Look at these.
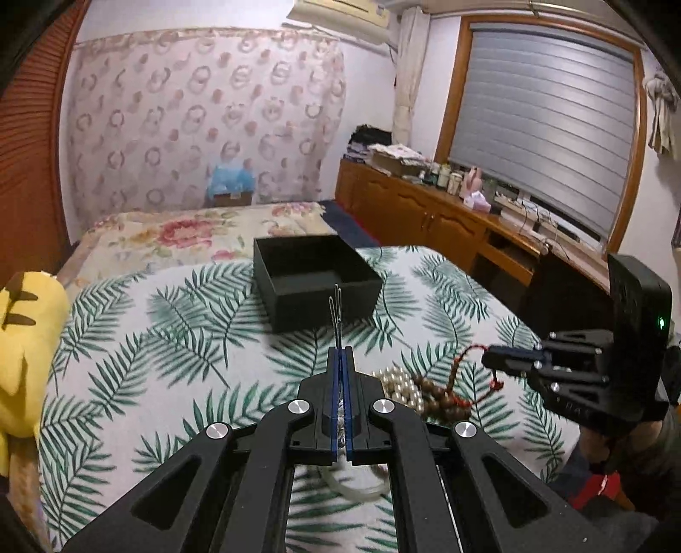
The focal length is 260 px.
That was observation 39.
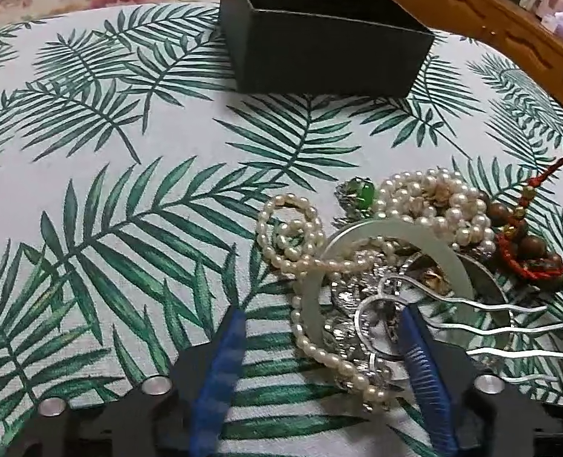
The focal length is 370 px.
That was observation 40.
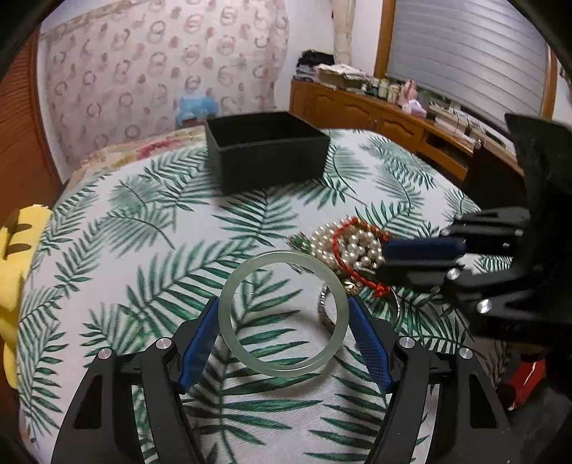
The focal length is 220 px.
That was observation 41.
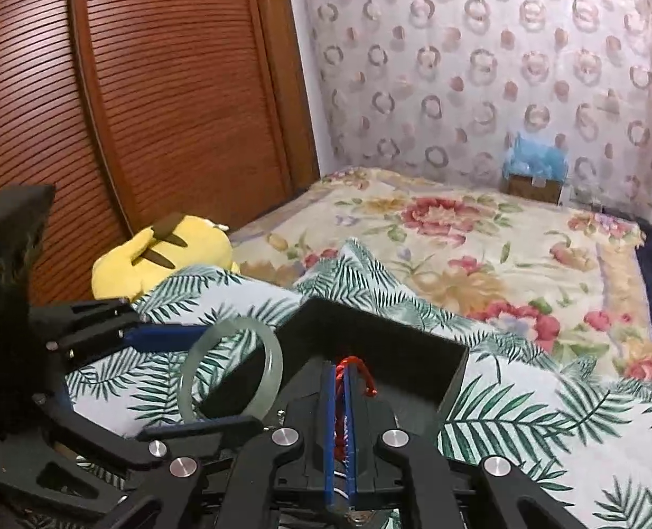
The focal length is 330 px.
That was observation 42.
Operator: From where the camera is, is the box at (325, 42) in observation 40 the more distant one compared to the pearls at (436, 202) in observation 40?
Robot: yep
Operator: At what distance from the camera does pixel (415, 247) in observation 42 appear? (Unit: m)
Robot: 0.92 m
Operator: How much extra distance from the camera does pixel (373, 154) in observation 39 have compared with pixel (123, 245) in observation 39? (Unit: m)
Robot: 1.02 m
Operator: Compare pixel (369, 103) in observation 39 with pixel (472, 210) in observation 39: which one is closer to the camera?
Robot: pixel (472, 210) in observation 39
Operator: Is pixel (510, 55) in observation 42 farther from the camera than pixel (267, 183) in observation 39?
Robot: nope
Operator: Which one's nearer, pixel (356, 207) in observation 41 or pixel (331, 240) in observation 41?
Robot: pixel (331, 240) in observation 41
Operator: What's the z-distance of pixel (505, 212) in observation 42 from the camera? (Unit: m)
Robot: 1.02 m
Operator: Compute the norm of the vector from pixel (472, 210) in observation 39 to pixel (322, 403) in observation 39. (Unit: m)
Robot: 1.51 m
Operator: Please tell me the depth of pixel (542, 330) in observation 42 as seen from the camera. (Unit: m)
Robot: 0.56 m
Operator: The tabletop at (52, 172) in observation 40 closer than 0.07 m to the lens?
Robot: nope
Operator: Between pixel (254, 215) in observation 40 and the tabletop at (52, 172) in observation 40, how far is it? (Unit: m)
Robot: 0.11 m
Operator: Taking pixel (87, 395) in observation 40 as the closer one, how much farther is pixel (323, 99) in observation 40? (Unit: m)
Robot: 0.13 m
